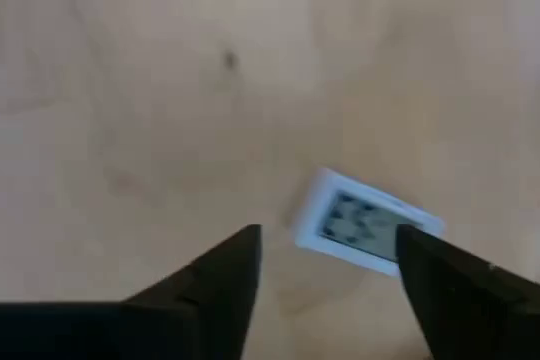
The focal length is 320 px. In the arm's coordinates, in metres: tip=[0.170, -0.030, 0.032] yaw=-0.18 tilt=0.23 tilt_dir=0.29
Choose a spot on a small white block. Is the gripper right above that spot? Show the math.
Small white block: pixel (368, 232)
Going straight down, the gripper lands at: (307, 208)
Error right in the picture: about 0.030 m
Error up in the picture: about -0.015 m
Picture right, in the arm's axes = (cos(yaw), sin(yaw)) = (cos(-0.18), sin(-0.18)) = (0.984, -0.179)
Picture up, in the arm's axes = (-sin(yaw), cos(yaw)) = (0.179, 0.984)
Move = error right * picture right + error up * picture up = 0.030 * (0.984, -0.179) + (-0.015) * (0.179, 0.984) = (0.027, -0.020) m
Target = tip + move = (0.170, -0.030) + (0.027, -0.020) = (0.197, -0.050) m
Length of the move = sqrt(0.027^2 + (-0.020)^2) = 0.034 m
Lined up (within 0.02 m)? 0.034 >= 0.02, so no
